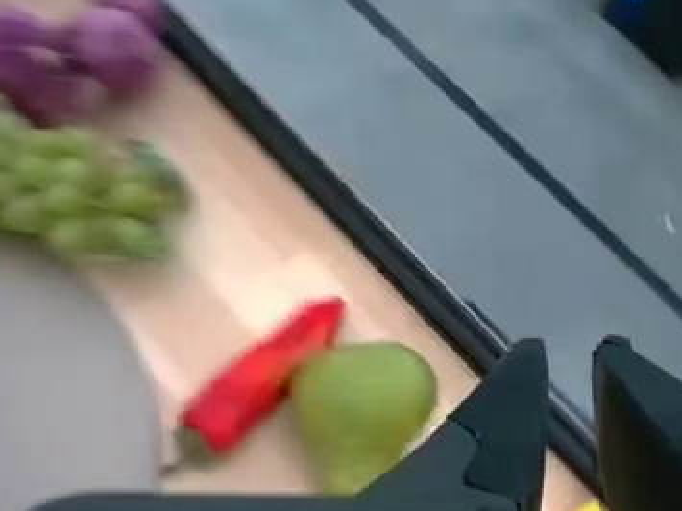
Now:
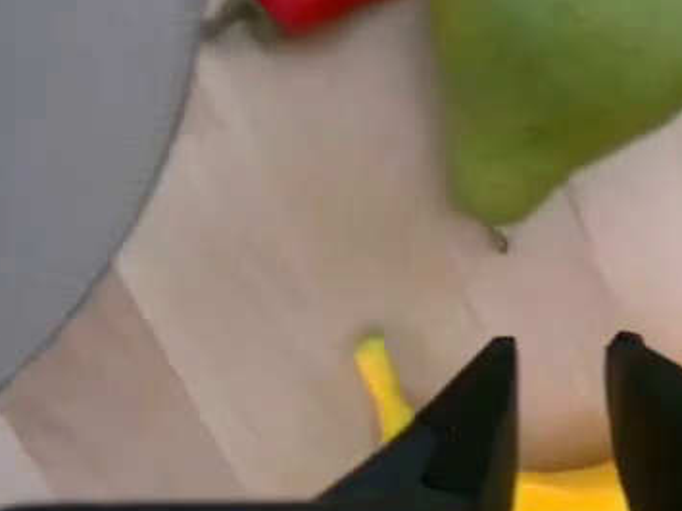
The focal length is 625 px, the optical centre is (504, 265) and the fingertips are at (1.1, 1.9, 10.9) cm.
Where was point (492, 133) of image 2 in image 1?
[345, 452]
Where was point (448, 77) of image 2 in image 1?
[314, 438]
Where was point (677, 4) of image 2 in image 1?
[407, 371]
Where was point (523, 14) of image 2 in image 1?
[342, 397]
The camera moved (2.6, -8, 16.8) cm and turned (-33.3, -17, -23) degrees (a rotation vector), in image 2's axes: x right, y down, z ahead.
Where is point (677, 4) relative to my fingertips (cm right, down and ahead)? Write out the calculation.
Match in image 1: (407, 371)
Lens distortion: too large to triangulate
Depth by eye ≈ 15.6 cm
Right of the camera = (x - centre x) × depth / focal length = (677 - 504) × 15.6 / 625 = 4.3 cm
Down from the camera = (y - centre y) × depth / focal length = (4 - 265) × 15.6 / 625 = -6.5 cm
From the fingertips = (right, down, depth) - fingertips = (4.3, -6.5, 15.6) - (1.1, 1.9, 10.9) = (3.2, -8.4, 4.7) cm
Between the fingers? no
